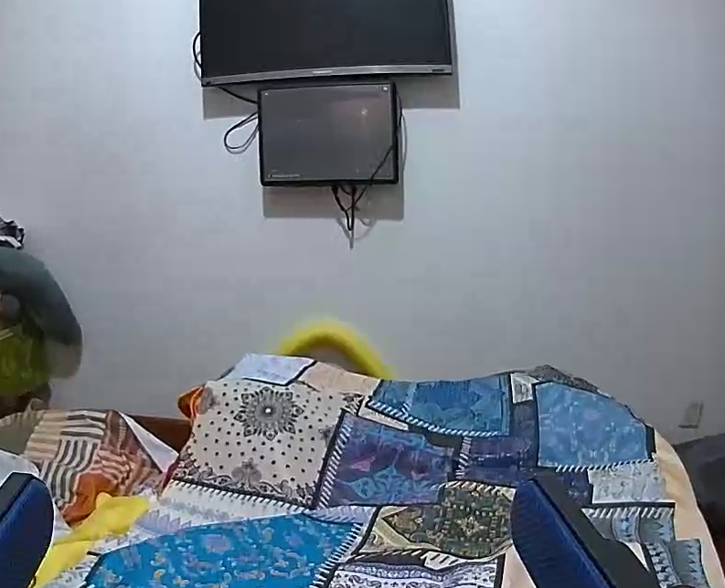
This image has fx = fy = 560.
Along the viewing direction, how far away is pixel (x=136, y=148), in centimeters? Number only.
167.7

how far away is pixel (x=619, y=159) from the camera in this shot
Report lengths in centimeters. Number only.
155.4

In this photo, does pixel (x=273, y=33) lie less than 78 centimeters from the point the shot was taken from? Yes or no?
no

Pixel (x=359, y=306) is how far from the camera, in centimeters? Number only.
171.6

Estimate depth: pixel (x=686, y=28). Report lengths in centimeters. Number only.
144.9

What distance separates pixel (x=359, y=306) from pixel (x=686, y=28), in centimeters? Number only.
141.5

